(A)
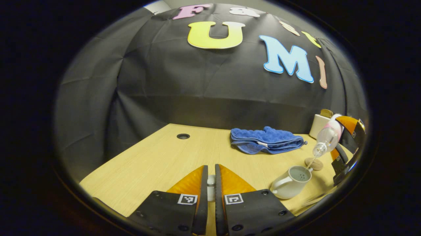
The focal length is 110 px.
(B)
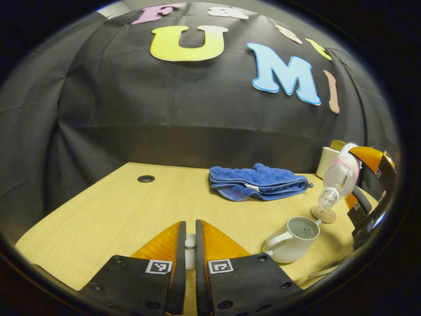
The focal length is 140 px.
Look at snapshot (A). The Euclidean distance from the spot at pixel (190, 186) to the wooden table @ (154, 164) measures 205 millimeters.
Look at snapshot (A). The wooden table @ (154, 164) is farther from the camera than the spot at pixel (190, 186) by 148 millimeters.
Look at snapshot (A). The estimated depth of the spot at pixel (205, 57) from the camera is 456 millimeters.
